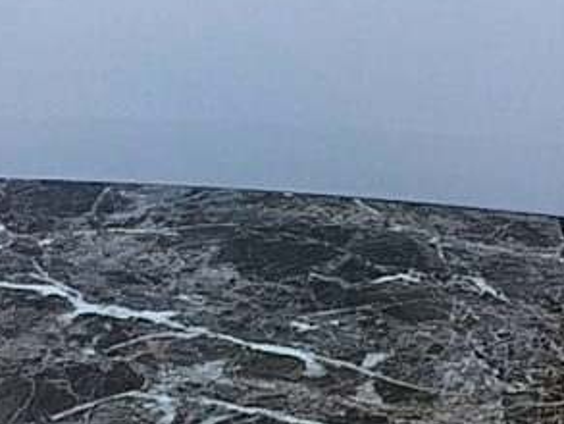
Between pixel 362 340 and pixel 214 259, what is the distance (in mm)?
108

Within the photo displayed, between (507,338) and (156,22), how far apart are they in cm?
31.2

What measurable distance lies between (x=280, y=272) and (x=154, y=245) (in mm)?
82

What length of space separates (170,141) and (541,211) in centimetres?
28.4

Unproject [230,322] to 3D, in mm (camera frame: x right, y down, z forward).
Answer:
(-27, 56, 332)

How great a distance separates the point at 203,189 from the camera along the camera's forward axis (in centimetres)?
46.2

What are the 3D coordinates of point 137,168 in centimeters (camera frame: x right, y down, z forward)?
(-11.1, -3.4, 50.2)

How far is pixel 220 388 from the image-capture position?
29.0 cm

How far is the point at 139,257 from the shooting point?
0.38 meters

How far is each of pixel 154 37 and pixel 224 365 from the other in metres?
0.26

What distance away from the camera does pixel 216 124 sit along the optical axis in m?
0.48

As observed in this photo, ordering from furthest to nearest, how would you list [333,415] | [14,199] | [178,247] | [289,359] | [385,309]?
[14,199]
[178,247]
[385,309]
[289,359]
[333,415]

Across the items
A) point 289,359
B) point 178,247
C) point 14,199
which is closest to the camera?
point 289,359

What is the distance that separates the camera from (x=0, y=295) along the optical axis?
1.151ft

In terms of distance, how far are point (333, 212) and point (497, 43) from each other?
0.16m

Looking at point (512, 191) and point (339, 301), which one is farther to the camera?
point (512, 191)

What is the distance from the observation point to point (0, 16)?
1.510ft

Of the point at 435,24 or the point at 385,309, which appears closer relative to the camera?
the point at 385,309

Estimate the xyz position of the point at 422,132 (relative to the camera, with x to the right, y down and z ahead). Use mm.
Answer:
(99, -58, 460)

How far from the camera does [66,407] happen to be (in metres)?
0.28

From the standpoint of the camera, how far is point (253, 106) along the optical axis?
470 millimetres

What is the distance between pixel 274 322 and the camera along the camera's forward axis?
1.090ft

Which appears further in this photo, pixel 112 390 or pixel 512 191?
pixel 512 191
